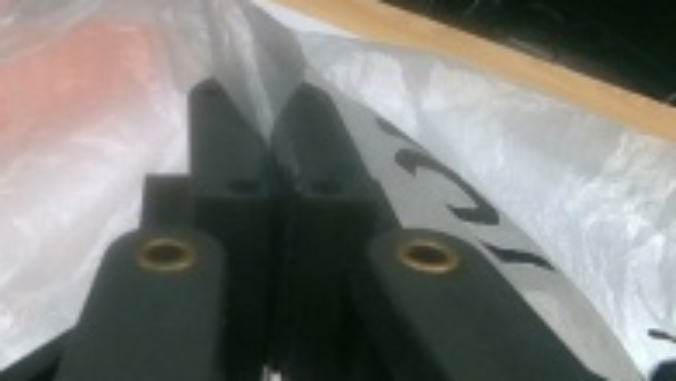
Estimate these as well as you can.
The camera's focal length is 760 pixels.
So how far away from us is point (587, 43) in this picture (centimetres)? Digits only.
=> 191.7
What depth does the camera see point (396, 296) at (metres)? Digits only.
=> 0.069
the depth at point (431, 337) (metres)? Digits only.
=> 0.064
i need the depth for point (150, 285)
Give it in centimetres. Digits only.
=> 6.6
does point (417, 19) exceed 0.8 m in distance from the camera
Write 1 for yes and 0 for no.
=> 0
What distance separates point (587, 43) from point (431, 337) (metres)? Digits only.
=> 1.975
